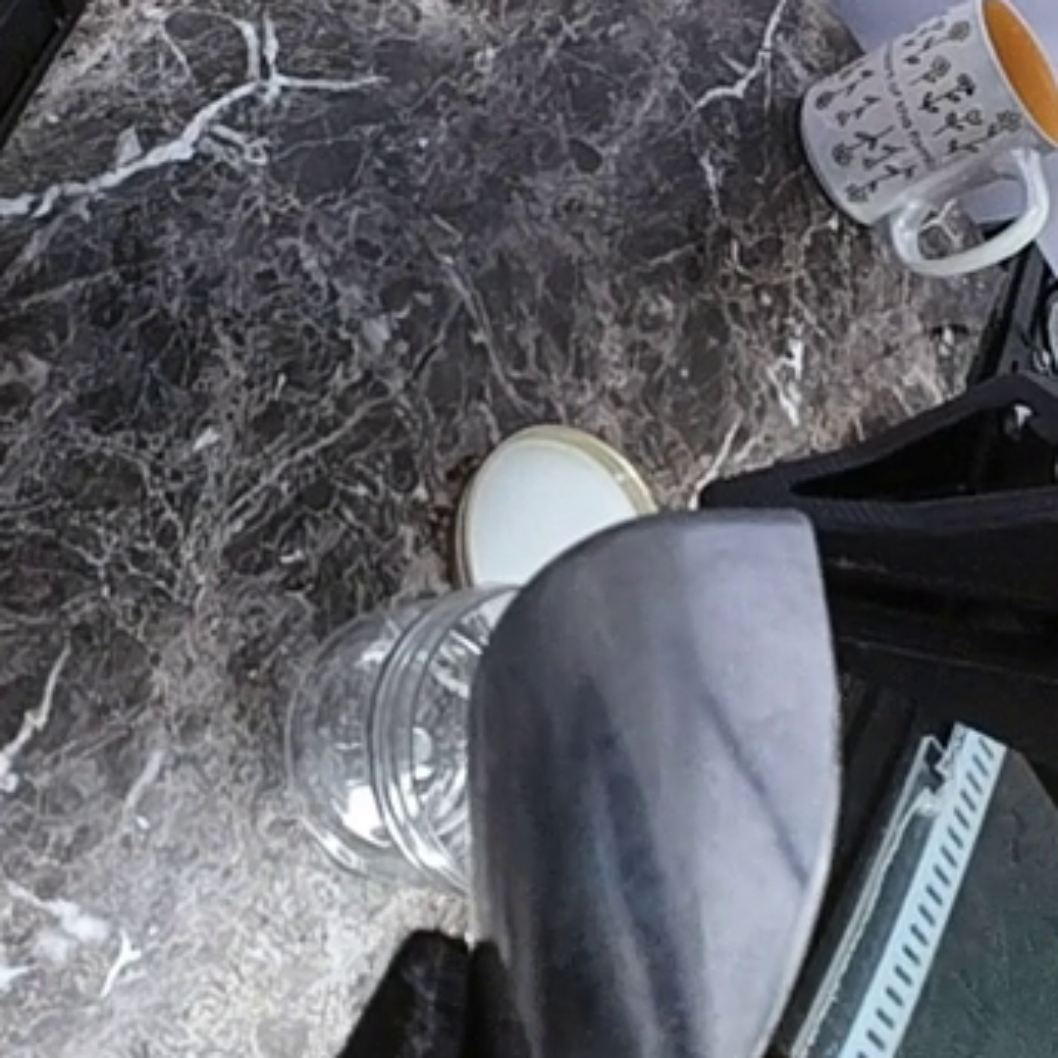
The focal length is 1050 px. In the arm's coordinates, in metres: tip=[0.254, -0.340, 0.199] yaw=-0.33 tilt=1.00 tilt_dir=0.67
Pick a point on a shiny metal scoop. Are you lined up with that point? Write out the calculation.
Shiny metal scoop: at (655, 759)
Where the gripper would land if lowered straight down: (78, 848)
Offset right in the image ≈ -0.012 m, after correcting for the viewing angle (in raw pixels, the point is right of the landing spot)
Offset up in the image ≈ 0.020 m
Image right, in the arm's axes = (cos(yaw), sin(yaw)) = (cos(-0.33), sin(-0.33)) = (0.946, -0.324)
Image up, in the arm's axes = (-sin(yaw), cos(yaw)) = (0.324, 0.946)
Move = offset right × image right + offset up × image up = -0.012 × (0.946, -0.324) + 0.020 × (0.324, 0.946) = (-0.005, 0.023) m
Goal = tip + move = (0.254, -0.340) + (-0.005, 0.023) = (0.249, -0.317) m
Length of the move = √((-0.005)² + 0.023²) = 0.024 m
Lined up (within 0.02 m)? 0.024 ≥ 0.02, so no
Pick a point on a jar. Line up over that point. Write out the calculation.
Jar: at (374, 726)
Where the gripper would land if lowered straight down: (78, 848)
Offset right in the image ≈ 0.070 m
Offset up in the image ≈ 0.036 m
Image right, in the arm's axes = (cos(yaw), sin(yaw)) = (cos(-0.33), sin(-0.33)) = (0.946, -0.324)
Image up, in the arm's axes = (-sin(yaw), cos(yaw)) = (0.324, 0.946)
Move = offset right × image right + offset up × image up = 0.070 × (0.946, -0.324) + 0.036 × (0.324, 0.946) = (0.078, 0.011) m
Goal = tip + move = (0.254, -0.340) + (0.078, 0.011) = (0.332, -0.329) m
Length of the move = √(0.078² + 0.011²) = 0.079 m
Lined up before the move (within 0.02 m)? 0.079 ≥ 0.02, so no
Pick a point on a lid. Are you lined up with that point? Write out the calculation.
Lid: at (551, 484)
Where the gripper would land if lowered straight down: (78, 848)
Offset right in the image ≈ 0.146 m
Offset up in the image ≈ 0.120 m
Image right, in the arm's axes = (cos(yaw), sin(yaw)) = (cos(-0.33), sin(-0.33)) = (0.946, -0.324)
Image up, in the arm's axes = (-sin(yaw), cos(yaw)) = (0.324, 0.946)
Move = offset right × image right + offset up × image up = 0.146 × (0.946, -0.324) + 0.120 × (0.324, 0.946) = (0.177, 0.066) m
Goal = tip + move = (0.254, -0.340) + (0.177, 0.066) = (0.431, -0.274) m
Length of the move = √(0.177² + 0.066²) = 0.189 m
Lined up (within 0.02 m)? 0.189 ≥ 0.02, so no
